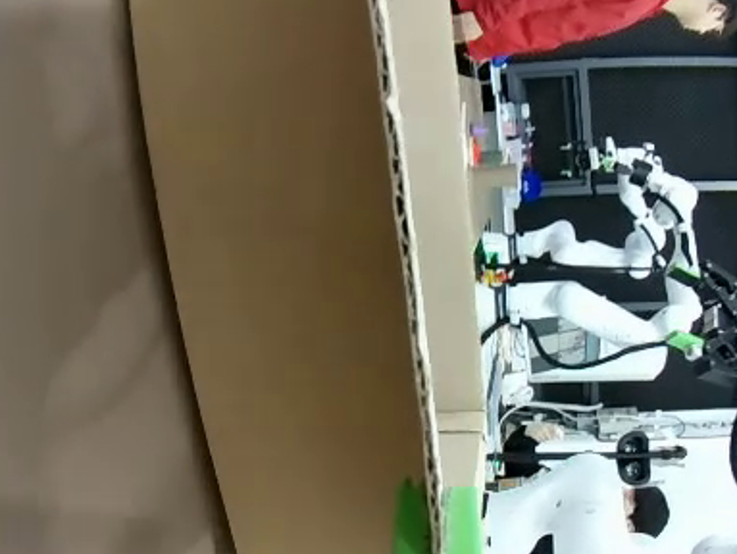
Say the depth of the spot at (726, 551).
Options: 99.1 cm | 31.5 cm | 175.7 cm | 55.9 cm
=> 99.1 cm
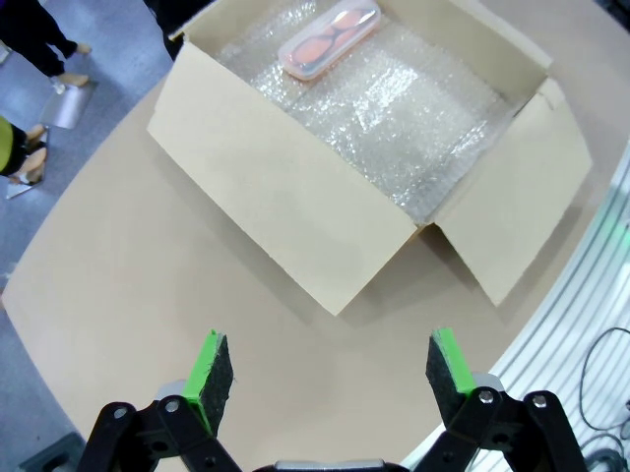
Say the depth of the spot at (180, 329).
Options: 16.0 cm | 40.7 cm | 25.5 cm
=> 40.7 cm
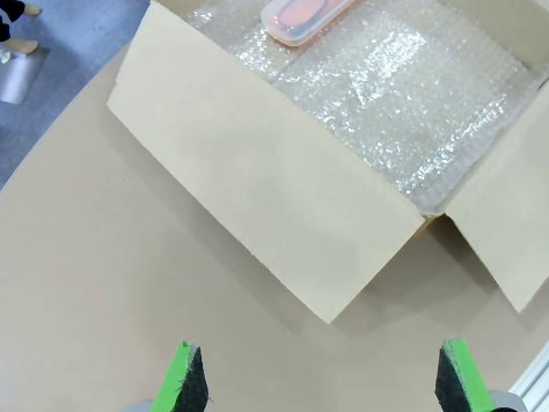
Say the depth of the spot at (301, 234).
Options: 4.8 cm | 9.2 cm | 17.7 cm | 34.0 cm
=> 34.0 cm
